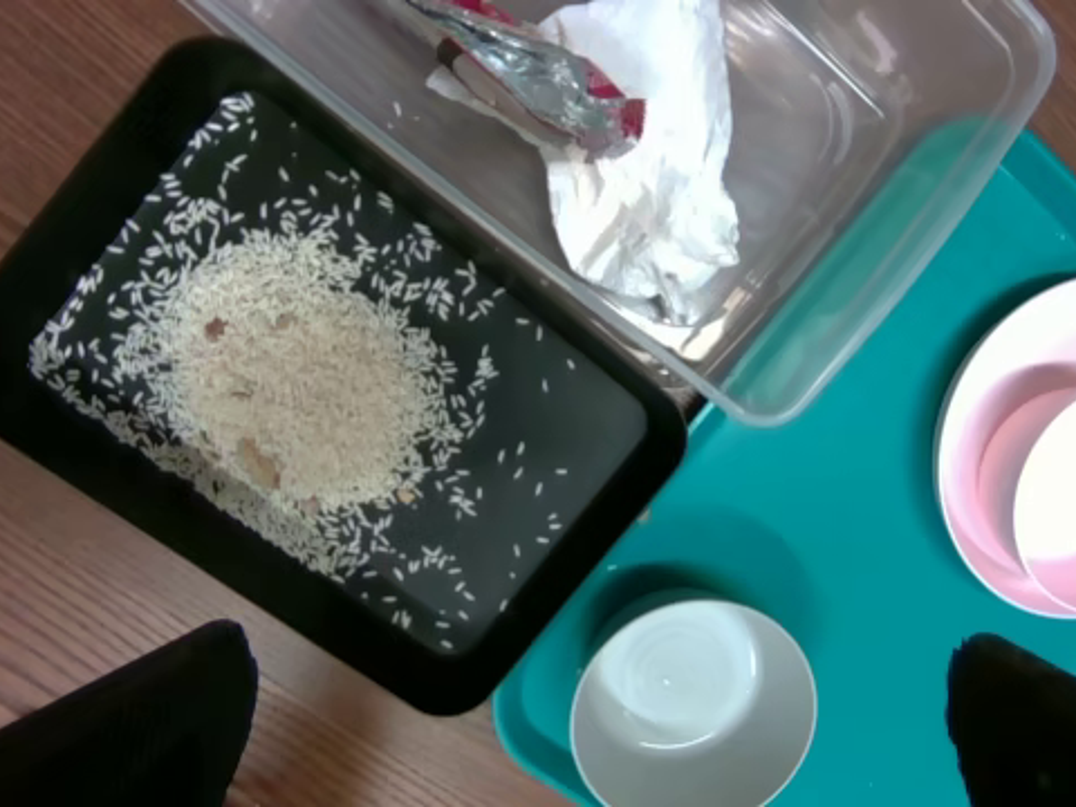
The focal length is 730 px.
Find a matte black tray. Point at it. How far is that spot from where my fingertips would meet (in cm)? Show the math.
Where the fingertips would meet: pixel (598, 663), depth: about 9.5 cm
Matte black tray: pixel (595, 422), depth: about 36.5 cm
Forward = object depth - fingertip depth = 36.5 - 9.5 = 27.0 cm
Right of the fingertips: about -0.5 cm
Down from the fingertips: about -2.5 cm
Total distance = sqrt(forward^2 + right^2 + down^2) = sqrt(27.0^2 + (-0.5)^2 + (-2.5)^2) = 27.1 cm
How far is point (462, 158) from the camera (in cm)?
33.4
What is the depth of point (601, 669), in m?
0.377
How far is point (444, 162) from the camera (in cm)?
33.3
